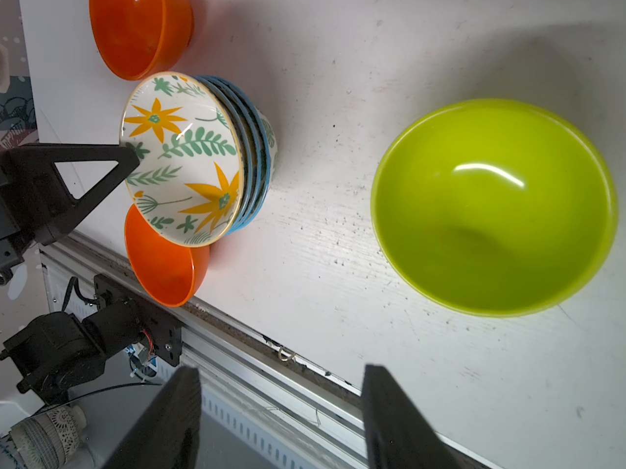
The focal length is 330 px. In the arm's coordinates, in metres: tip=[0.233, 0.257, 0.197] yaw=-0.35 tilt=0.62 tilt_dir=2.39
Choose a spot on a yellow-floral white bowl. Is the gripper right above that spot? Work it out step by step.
Yellow-floral white bowl: at (185, 186)
Going straight down, the gripper lands at: (403, 235)
Gap right in the image ≈ -0.176 m
Gap up in the image ≈ 0.013 m
Image right, in the arm's axes = (cos(yaw), sin(yaw)) = (cos(-0.35), sin(-0.35)) = (0.939, -0.343)
Image up, in the arm's axes = (-sin(yaw), cos(yaw)) = (0.343, 0.939)
Move = gap right × image right + gap up × image up = -0.176 × (0.939, -0.343) + 0.013 × (0.343, 0.939) = (-0.161, 0.073) m
New position = tip + move = (0.233, 0.257) + (-0.161, 0.073) = (0.072, 0.330) m
Distance to move = √((-0.161)² + 0.073²) = 0.177 m
Lined up (within 0.02 m)? 0.177 ≥ 0.02, so no
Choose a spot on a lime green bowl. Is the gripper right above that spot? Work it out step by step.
Lime green bowl: at (495, 202)
Going straight down, the gripper lands at: (403, 235)
Gap right in the image ≈ 0.047 m
Gap up in the image ≈ 0.020 m
Image right, in the arm's axes = (cos(yaw), sin(yaw)) = (cos(-0.35), sin(-0.35)) = (0.939, -0.343)
Image up, in the arm's axes = (-sin(yaw), cos(yaw)) = (0.343, 0.939)
Move = gap right × image right + gap up × image up = 0.047 × (0.939, -0.343) + 0.020 × (0.343, 0.939) = (0.051, 0.003) m
New position = tip + move = (0.233, 0.257) + (0.051, 0.003) = (0.284, 0.260) m
Distance to move = √(0.051² + 0.003²) = 0.051 m
Lined up (within 0.02 m)? 0.051 ≥ 0.02, so no
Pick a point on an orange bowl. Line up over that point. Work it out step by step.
Orange bowl: at (139, 5)
Going straight down, the gripper lands at: (403, 235)
Gap right in the image ≈ -0.270 m
Gap up in the image ≈ 0.169 m
Image right, in the arm's axes = (cos(yaw), sin(yaw)) = (cos(-0.35), sin(-0.35)) = (0.939, -0.343)
Image up, in the arm's axes = (-sin(yaw), cos(yaw)) = (0.343, 0.939)
Move = gap right × image right + gap up × image up = -0.270 × (0.939, -0.343) + 0.169 × (0.343, 0.939) = (-0.196, 0.251) m
New position = tip + move = (0.233, 0.257) + (-0.196, 0.251) = (0.037, 0.508) m
Distance to move = √((-0.196)² + 0.251²) = 0.318 m
Lined up before moving (within 0.02 m)? 0.318 ≥ 0.02, so no
